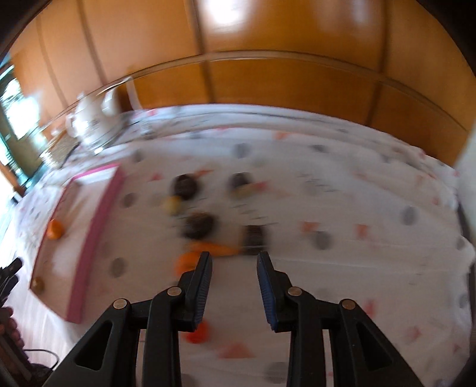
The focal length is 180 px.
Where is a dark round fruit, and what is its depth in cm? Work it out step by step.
Position in the image: (186, 184)
Edge pixels: (180, 197), (191, 175)
Span in pixels = sqrt((191 - 180)^2 + (197 - 175)^2) = 25 px
Real span ≈ 3.7 cm
Depth = focal length * real span / span in pixels = 180 * 3.7 / 25 = 26.6 cm
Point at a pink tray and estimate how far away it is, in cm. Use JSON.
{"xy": [86, 207], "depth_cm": 28.2}
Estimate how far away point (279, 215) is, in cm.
24.0
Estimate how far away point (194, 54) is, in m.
0.300
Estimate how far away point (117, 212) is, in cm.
26.5
